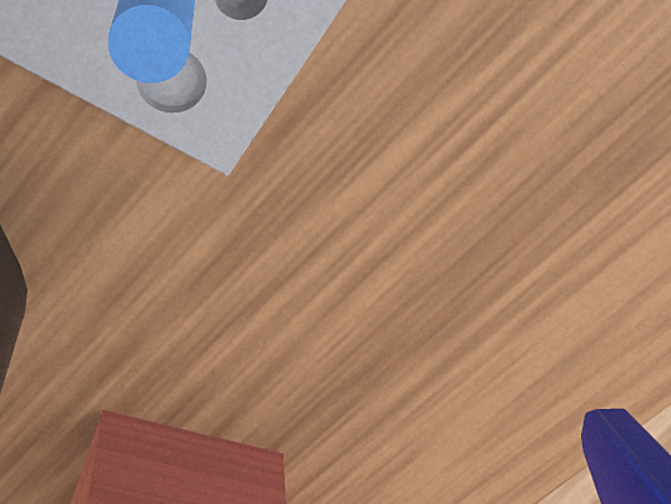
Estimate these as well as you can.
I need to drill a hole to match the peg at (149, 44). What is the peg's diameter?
0.9 cm
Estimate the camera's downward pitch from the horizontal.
57 degrees
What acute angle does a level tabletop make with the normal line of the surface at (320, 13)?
90 degrees
